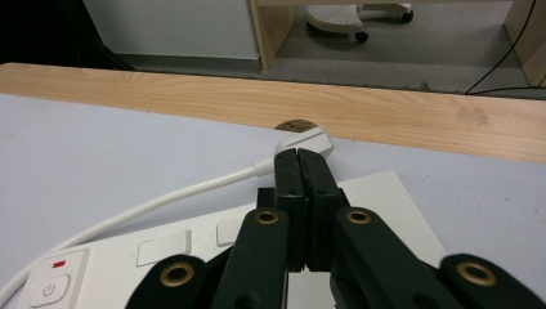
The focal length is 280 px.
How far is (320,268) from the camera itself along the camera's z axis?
78mm

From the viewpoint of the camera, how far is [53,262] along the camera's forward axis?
0.500 ft

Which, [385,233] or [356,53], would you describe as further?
[356,53]

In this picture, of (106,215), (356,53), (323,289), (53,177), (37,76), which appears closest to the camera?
(323,289)

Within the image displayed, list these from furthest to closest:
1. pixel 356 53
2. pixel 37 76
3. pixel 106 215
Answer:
pixel 356 53, pixel 37 76, pixel 106 215

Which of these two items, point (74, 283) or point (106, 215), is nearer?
point (74, 283)

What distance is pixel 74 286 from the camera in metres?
0.14

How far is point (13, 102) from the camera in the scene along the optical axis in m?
0.34

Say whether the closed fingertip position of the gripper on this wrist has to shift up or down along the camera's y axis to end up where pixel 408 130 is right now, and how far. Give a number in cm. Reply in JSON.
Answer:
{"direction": "up", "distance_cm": 2.7}

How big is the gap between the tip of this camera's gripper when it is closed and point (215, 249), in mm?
67

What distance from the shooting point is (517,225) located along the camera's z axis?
0.16 meters

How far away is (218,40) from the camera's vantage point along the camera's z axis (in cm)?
143.2

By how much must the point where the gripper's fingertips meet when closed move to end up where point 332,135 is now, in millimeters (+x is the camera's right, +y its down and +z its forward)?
(46, -23, 142)

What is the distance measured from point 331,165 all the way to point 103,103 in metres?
0.30

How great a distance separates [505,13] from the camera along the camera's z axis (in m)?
1.55

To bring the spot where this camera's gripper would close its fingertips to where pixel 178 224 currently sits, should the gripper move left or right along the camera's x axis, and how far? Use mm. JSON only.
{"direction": "left", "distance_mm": 62}

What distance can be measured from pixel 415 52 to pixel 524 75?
457 millimetres

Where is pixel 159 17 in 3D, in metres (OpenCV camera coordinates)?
(-0.576, -0.695, 1.412)

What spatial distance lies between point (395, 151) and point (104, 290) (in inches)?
7.82

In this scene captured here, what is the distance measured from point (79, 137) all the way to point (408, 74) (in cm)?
136.9

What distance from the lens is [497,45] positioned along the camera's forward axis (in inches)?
53.52

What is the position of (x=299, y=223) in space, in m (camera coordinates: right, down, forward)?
(0.007, 0.019, 0.075)

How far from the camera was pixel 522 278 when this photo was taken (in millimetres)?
139

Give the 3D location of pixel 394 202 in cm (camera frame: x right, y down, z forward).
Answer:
(6.5, 2.6, 15.0)

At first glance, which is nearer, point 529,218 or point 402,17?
point 529,218

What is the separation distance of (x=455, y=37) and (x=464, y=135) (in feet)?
5.17

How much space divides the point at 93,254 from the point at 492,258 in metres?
0.22
